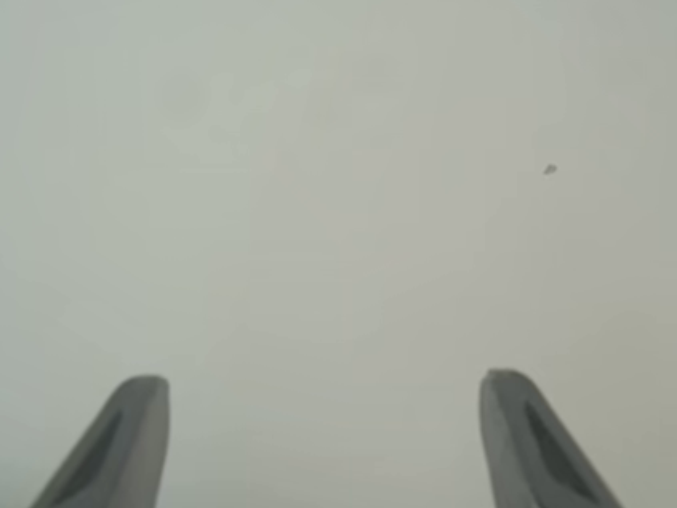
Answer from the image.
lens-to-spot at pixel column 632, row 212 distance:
17 in
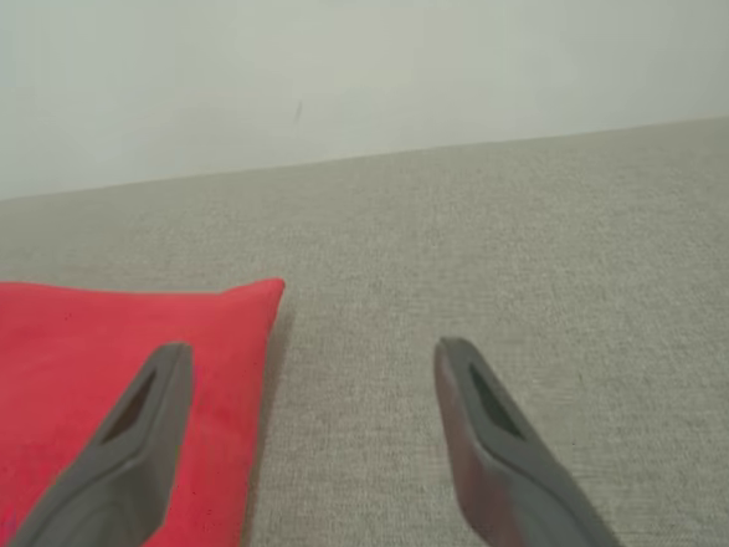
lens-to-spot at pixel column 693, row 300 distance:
10 in
